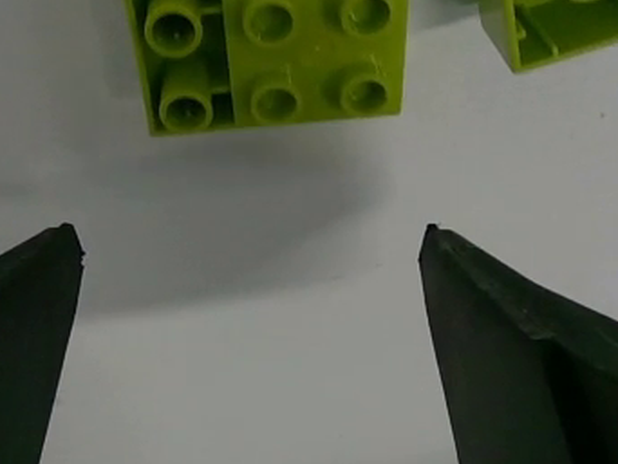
Q: Given the spot at pixel (138, 329) and the spot at pixel (557, 154), return the one farther from the camera.
A: From the camera's viewpoint, the farther of the spot at pixel (138, 329) and the spot at pixel (557, 154) is the spot at pixel (138, 329).
Q: Which has the lower depth value, the spot at pixel (219, 94) or the spot at pixel (564, 463)?
A: Of the spot at pixel (219, 94) and the spot at pixel (564, 463), the camera is closer to the spot at pixel (564, 463).
Q: Which has more distance from the camera: the spot at pixel (188, 213) or the spot at pixel (290, 331)?
A: Between the spot at pixel (290, 331) and the spot at pixel (188, 213), the more distant from the lens is the spot at pixel (290, 331).
Q: In the actual world, the spot at pixel (564, 463) is how far from the spot at pixel (290, 331)? Round it.
A: The direct distance between the spot at pixel (564, 463) and the spot at pixel (290, 331) works out to 5 inches.
Q: Depth to the spot at pixel (387, 112), please. Round it.
A: From the viewpoint of this photo, the spot at pixel (387, 112) is 5 inches away.
Q: Please give distance of the spot at pixel (138, 329) from the spot at pixel (387, 112). Round it.
A: The Euclidean distance from the spot at pixel (138, 329) to the spot at pixel (387, 112) measures 4 inches.
